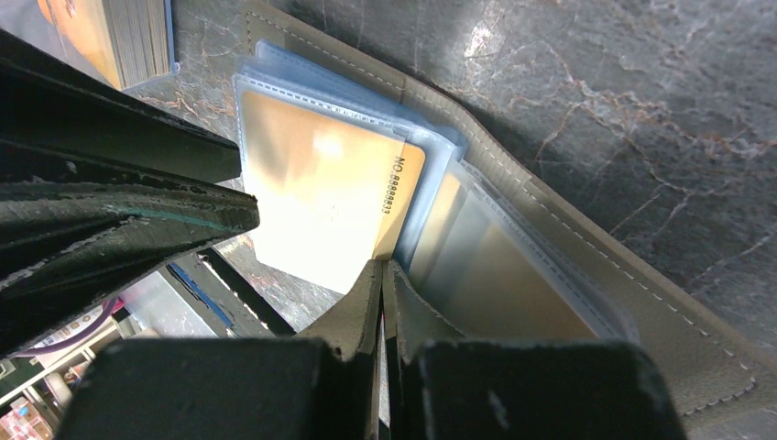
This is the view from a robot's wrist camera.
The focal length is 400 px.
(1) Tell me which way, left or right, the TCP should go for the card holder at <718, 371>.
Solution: right
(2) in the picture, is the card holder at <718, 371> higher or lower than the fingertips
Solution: lower
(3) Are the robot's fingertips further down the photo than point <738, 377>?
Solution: no
